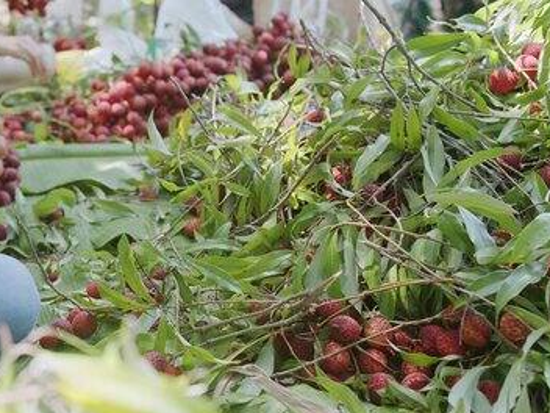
Where along the depth axis is the green leaf seen at [480, 207], counting from the camera? Use m. Tell me briefly.
Answer: I'd estimate 2.23 m.
